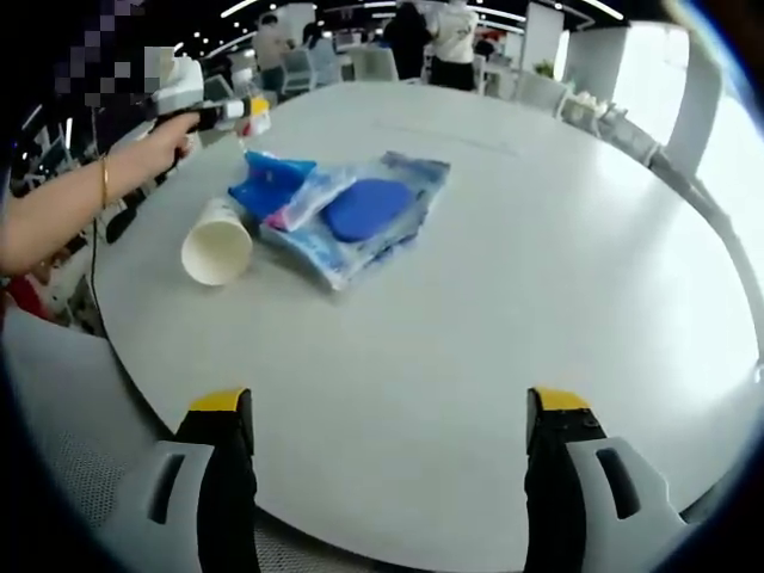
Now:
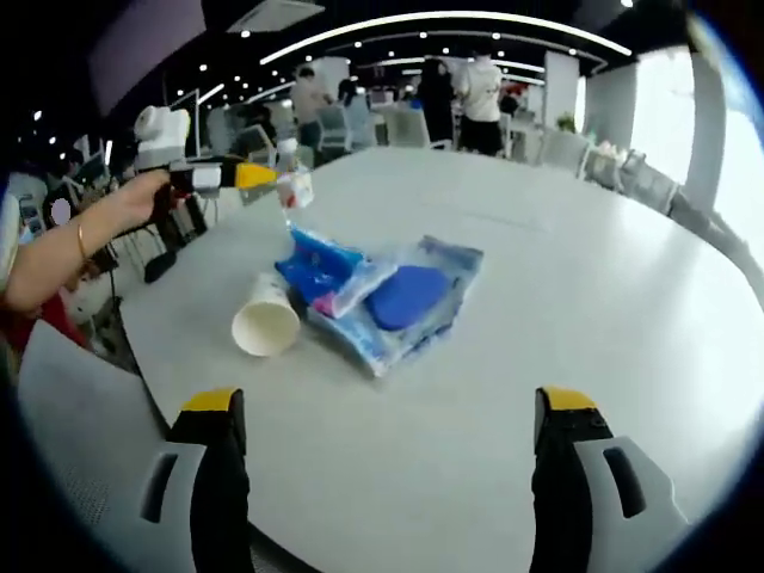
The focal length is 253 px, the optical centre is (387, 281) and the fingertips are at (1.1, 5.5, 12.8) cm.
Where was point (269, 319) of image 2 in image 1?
[220, 241]
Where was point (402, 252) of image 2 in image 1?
[362, 166]
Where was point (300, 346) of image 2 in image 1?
[255, 269]
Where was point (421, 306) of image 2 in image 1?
[383, 217]
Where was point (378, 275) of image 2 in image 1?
[334, 186]
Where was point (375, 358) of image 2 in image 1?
[332, 270]
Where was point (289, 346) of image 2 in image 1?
[244, 270]
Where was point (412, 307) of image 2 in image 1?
[372, 218]
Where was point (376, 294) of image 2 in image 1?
[333, 205]
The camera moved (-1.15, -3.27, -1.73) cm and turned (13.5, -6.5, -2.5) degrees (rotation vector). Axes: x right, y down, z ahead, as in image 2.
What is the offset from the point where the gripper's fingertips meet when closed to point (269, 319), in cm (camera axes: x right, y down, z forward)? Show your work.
In image 1: (220, 241)
Lens distortion: too large to triangulate
Estimated depth ≈ 22.6 cm
Right of the camera ≈ -11.5 cm
Down from the camera ≈ 3.7 cm
Offset = (right, down, depth) - fingertips = (-11.5, 3.7, 22.6) - (1.1, 5.5, 12.8) = (-12.6, -1.8, 9.8) cm
Between the fingers? no
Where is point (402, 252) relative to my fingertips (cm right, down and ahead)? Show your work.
In image 1: (362, 166)
Lens distortion: too large to triangulate
Estimated depth ≈ 34.9 cm
Right of the camera = (x - centre x) · depth / focal length = (402 - 387) · 34.9 / 253 = 2.1 cm
Down from the camera = (y - centre y) · depth / focal length = (252 - 281) · 34.9 / 253 = -4.0 cm
Offset = (right, down, depth) - fingertips = (2.1, -4.0, 34.9) - (1.1, 5.5, 12.8) = (1.0, -9.5, 22.1) cm
Between the fingers? no
